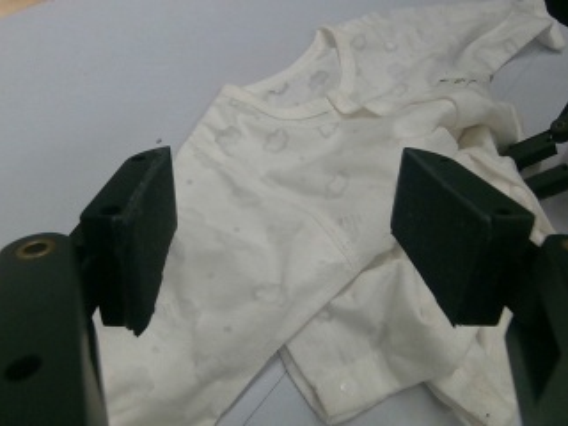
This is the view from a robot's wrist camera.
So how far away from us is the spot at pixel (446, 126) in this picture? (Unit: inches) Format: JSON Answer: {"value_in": 10.4}
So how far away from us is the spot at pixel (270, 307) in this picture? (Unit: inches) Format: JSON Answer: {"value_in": 8.0}
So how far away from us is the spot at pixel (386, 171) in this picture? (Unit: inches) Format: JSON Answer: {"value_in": 10.4}
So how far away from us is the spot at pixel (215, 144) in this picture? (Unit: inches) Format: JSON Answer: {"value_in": 9.7}
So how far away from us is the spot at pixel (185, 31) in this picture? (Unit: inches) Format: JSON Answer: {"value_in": 11.6}
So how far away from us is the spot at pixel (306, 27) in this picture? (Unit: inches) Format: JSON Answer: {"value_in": 13.0}
